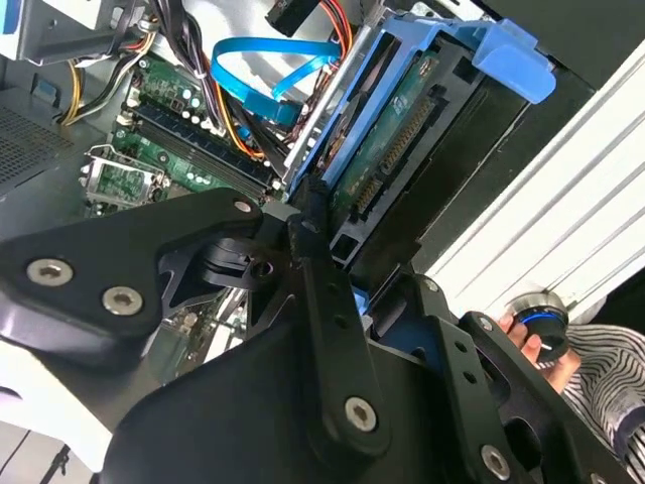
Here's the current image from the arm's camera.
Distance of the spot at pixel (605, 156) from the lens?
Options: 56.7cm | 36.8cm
36.8cm
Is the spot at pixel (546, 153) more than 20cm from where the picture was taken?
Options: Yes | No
Yes
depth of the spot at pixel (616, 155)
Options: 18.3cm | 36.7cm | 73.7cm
36.7cm
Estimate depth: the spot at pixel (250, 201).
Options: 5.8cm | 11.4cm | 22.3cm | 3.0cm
11.4cm
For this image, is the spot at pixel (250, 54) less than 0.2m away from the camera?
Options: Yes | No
No
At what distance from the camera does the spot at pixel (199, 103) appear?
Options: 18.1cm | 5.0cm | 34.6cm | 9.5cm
34.6cm
